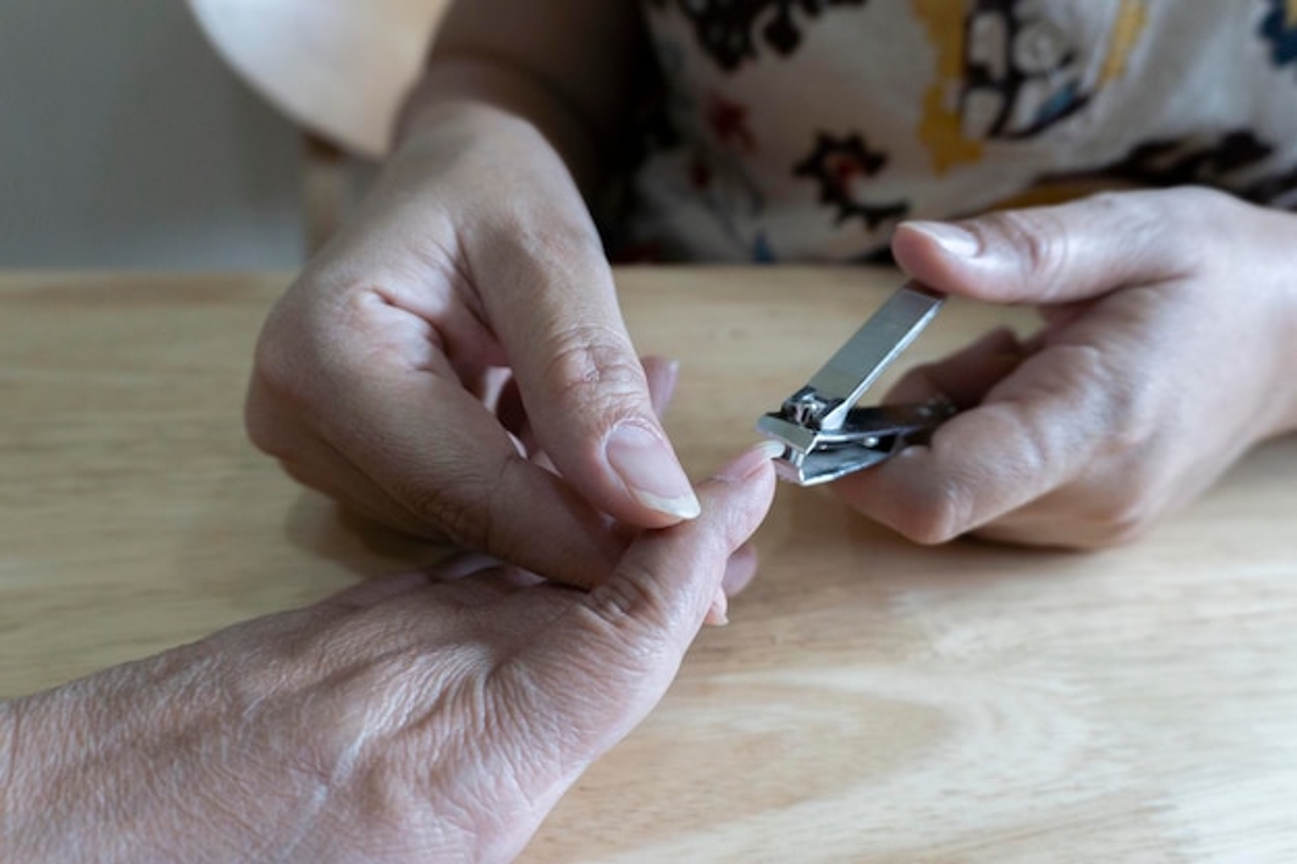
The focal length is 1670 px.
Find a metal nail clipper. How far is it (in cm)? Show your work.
Pixel: (838, 392)
Edge pixels: (792, 481), (937, 295)
Apparent size = √((937 − 792)² + (481 − 295)²) = 236 px
Actual size ≈ 4.6 cm
Distance = focal length × actual size ÷ apparent size = 1670 × 4.6 ÷ 236 = 32.6 cm
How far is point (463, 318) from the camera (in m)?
0.336
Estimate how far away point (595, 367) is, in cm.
30.4
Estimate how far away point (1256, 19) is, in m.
0.391
